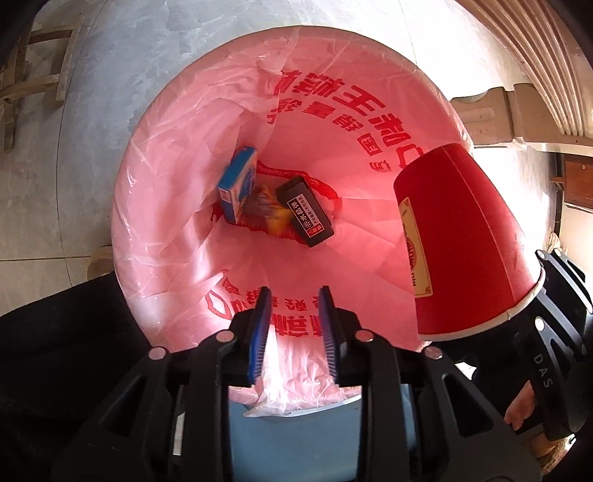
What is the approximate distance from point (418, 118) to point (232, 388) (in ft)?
0.763

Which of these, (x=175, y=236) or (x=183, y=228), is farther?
(x=183, y=228)

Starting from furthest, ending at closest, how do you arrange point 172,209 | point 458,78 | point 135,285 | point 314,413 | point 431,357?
point 458,78 → point 314,413 → point 172,209 → point 135,285 → point 431,357

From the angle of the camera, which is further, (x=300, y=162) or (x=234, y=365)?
(x=300, y=162)

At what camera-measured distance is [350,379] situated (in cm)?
6.2

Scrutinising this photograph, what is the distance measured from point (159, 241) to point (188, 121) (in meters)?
0.068

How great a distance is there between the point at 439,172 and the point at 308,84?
4.41 inches

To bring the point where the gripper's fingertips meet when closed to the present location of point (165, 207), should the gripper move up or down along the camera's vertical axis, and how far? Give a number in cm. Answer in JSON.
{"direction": "up", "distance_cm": 5.3}

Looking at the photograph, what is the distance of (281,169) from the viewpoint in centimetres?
32.4

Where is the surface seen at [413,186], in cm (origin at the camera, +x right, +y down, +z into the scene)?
(5.8, -2.6, 10.0)

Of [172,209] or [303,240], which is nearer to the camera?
[172,209]

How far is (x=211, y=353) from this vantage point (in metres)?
0.064

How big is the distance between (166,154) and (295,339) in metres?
0.187

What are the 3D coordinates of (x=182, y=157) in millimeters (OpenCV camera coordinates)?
(-70, -49, 121)

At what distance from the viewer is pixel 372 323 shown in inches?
7.99

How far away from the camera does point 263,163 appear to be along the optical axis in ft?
1.003

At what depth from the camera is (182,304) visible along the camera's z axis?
12.7 cm

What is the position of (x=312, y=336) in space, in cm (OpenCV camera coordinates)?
(1.6, 9.6, 20.9)

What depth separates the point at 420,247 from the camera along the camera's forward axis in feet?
0.312

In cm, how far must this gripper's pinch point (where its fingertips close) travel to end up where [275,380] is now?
6.9

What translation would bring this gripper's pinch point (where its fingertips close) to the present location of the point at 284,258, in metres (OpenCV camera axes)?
(-0.018, -0.005, 0.206)

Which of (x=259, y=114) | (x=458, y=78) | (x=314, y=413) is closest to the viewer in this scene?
(x=259, y=114)

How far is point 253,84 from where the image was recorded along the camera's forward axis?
4.47 inches

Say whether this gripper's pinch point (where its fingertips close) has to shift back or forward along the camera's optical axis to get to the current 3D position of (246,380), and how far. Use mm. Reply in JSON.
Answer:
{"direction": "back", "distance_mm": 69}

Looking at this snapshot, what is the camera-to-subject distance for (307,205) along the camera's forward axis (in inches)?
13.74

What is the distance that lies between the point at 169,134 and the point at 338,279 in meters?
0.249

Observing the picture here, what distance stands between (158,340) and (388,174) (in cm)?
23.8
